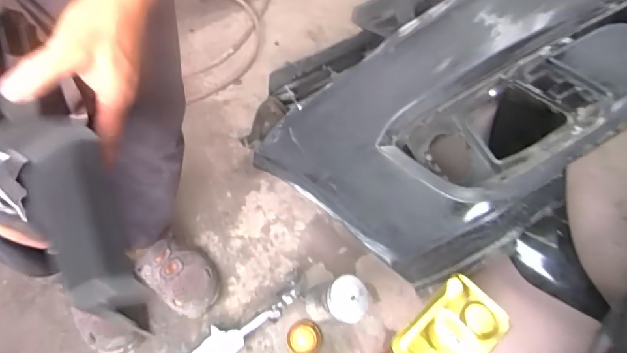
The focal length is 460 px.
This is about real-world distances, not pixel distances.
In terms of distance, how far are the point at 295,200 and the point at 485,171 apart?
39.8cm

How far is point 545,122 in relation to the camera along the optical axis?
1.091 meters

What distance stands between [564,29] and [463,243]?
0.386m

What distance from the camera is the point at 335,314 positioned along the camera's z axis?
2.486 ft

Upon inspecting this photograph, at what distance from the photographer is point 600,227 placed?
3.474 ft

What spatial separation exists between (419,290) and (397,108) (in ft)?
1.207

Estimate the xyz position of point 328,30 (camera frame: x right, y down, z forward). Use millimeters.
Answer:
(45, -425, 1366)

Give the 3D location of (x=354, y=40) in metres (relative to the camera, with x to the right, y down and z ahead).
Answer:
(0.107, -0.355, 1.226)

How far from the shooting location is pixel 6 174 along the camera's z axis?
392mm

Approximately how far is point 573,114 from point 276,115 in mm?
597

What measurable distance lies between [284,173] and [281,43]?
53.6 centimetres

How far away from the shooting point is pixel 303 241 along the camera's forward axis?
38.32 inches

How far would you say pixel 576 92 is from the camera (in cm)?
77.9

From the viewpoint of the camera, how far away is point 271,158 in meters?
0.957

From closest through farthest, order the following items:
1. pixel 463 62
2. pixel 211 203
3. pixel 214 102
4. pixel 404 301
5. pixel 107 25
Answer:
pixel 107 25 < pixel 463 62 < pixel 404 301 < pixel 211 203 < pixel 214 102

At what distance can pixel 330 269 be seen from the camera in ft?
3.084

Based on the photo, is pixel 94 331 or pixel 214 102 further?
pixel 214 102

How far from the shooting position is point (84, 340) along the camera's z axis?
83.3 centimetres

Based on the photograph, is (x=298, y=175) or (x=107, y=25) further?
(x=298, y=175)

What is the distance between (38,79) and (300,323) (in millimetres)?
648

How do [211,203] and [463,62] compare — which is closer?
[463,62]

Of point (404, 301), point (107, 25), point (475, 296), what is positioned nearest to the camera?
point (107, 25)

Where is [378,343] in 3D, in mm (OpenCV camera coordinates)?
(125, 322, 875)
